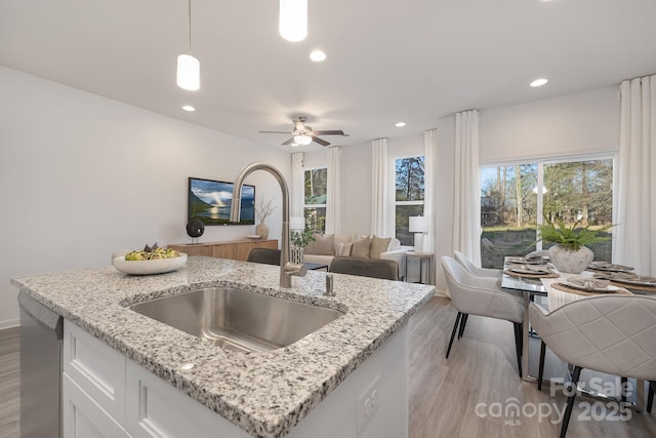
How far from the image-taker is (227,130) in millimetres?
4980

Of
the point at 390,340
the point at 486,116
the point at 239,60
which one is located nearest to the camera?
the point at 390,340

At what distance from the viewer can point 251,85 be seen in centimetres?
326

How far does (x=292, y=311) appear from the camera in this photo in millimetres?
1079

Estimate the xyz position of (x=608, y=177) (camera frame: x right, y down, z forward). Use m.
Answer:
(3.42, -0.50, 3.40)

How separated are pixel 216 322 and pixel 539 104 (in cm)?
451

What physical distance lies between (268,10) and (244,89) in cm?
140

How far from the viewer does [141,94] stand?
11.5 ft

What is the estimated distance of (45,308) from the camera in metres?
1.06

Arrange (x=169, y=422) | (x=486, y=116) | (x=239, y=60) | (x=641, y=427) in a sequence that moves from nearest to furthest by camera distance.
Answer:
(x=169, y=422), (x=641, y=427), (x=239, y=60), (x=486, y=116)

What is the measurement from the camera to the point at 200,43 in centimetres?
249

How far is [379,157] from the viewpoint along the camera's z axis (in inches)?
211

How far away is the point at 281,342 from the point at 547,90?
13.7 feet

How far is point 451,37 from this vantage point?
2395 mm

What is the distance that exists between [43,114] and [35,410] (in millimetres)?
3396

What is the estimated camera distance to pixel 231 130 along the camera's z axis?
498 centimetres

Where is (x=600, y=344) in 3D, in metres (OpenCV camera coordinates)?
(1.38, 0.63, 1.41)

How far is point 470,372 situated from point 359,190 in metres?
4.04

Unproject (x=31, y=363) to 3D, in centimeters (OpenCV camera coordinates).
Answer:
(-128, 63, 121)

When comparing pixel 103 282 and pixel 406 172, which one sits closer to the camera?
pixel 103 282

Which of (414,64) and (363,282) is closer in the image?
(363,282)

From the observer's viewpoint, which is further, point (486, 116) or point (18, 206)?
point (486, 116)

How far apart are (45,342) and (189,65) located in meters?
1.35
